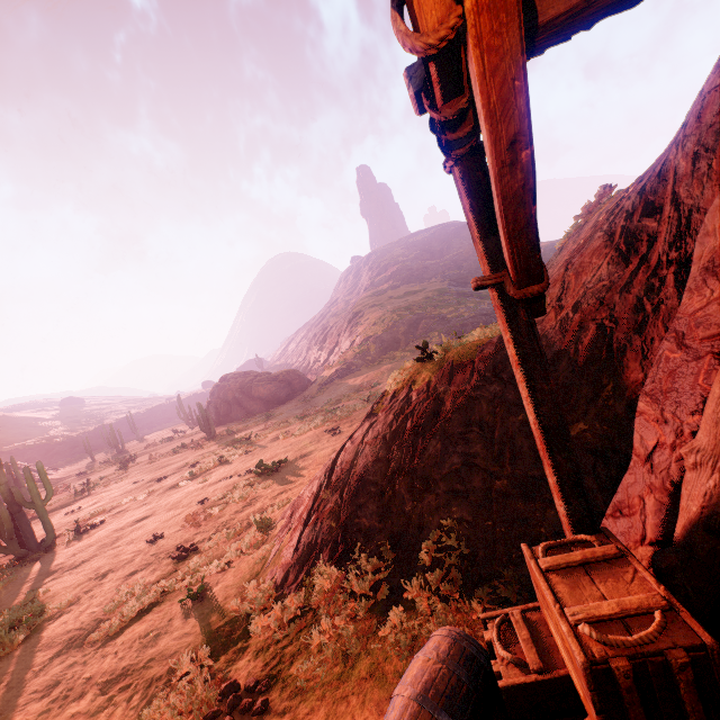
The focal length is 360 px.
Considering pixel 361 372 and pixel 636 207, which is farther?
pixel 361 372

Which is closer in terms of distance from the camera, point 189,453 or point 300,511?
point 300,511

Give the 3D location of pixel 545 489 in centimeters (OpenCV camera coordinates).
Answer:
(221, 155, 429)

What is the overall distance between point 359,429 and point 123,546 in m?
8.89

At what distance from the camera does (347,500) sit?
591 centimetres

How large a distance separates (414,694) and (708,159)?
6171mm

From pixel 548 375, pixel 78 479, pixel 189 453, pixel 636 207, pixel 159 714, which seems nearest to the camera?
pixel 548 375

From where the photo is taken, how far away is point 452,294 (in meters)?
49.0

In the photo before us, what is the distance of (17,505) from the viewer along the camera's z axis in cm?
1271

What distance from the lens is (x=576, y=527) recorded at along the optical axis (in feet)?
9.62

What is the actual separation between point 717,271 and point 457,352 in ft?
12.0

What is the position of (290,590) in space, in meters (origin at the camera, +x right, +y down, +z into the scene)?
(-1.10, 3.66, 5.72)

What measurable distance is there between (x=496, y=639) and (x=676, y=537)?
1559mm

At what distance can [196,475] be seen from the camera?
1717 centimetres

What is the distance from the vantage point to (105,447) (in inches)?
2403

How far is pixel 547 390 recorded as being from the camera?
108 inches

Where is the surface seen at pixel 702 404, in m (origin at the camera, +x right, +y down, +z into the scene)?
(2.54, 0.33, 2.67)

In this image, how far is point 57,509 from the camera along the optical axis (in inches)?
773

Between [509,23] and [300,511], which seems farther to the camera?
[300,511]

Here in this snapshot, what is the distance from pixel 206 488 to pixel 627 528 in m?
14.2

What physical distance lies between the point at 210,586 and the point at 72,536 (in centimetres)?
1021

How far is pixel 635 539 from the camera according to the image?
3.08 metres

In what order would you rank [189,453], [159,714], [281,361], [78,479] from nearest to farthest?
[159,714]
[189,453]
[78,479]
[281,361]
